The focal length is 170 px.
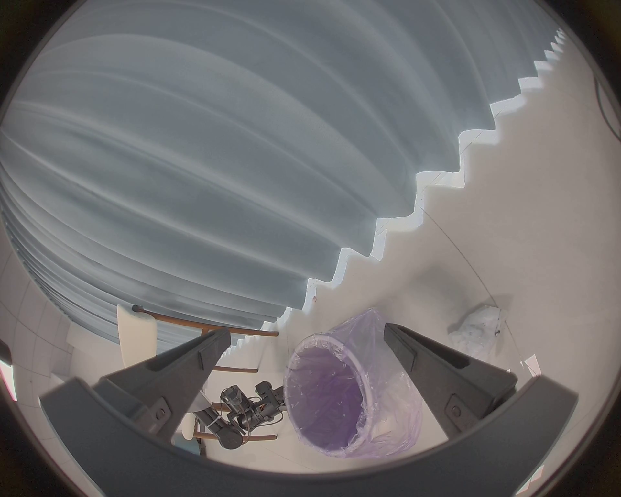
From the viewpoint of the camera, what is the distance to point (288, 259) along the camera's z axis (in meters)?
0.537

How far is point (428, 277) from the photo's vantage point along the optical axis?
1.254ft

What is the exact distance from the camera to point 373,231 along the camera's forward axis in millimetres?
530

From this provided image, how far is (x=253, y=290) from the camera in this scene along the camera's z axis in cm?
61.5

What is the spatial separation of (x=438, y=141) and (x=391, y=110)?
0.488ft

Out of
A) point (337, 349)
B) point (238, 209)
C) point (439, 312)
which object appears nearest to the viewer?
point (337, 349)

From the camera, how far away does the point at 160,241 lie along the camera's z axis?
438mm

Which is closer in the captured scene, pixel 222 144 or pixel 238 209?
pixel 222 144

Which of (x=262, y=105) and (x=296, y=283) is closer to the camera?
(x=262, y=105)

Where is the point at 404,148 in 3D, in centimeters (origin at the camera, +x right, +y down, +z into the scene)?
(25.7, -27.3, 37.7)

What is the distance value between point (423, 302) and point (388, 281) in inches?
4.82

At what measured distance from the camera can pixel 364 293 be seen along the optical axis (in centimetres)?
52.6

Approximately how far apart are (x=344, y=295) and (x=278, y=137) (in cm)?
52.8

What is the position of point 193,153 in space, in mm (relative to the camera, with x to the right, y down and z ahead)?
(-217, -178, 250)

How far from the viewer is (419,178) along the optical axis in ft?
1.547

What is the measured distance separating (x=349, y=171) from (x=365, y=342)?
36.6cm

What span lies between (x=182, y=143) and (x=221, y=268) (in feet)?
1.398

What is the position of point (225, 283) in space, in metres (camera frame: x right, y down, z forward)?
(-0.305, 0.123, 0.560)

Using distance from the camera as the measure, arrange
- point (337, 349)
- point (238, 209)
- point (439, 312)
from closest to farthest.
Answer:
point (337, 349)
point (439, 312)
point (238, 209)

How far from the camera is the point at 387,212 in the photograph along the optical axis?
49.0cm

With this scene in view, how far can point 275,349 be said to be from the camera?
0.818 metres

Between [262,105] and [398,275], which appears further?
[398,275]

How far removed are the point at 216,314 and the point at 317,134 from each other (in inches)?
35.40
